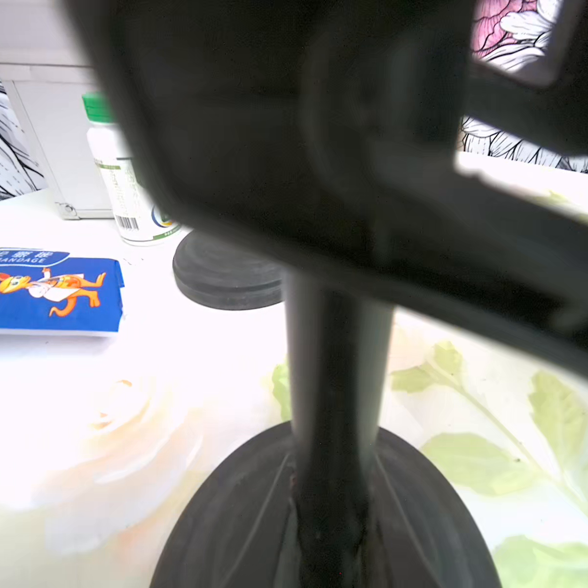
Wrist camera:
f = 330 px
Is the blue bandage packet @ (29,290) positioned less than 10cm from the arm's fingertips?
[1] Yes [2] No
[2] No
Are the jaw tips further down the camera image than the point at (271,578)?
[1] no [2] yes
[1] no
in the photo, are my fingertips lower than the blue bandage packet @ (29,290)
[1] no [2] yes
[2] yes
